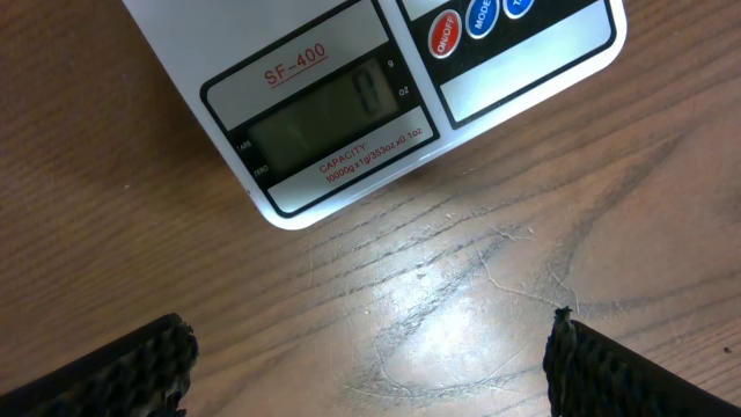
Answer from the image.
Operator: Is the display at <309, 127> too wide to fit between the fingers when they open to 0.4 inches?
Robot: Yes.
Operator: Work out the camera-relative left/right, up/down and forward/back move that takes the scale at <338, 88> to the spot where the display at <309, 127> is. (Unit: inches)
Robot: Left: 0.4 inches; down: 0.5 inches; forward: 0.1 inches.
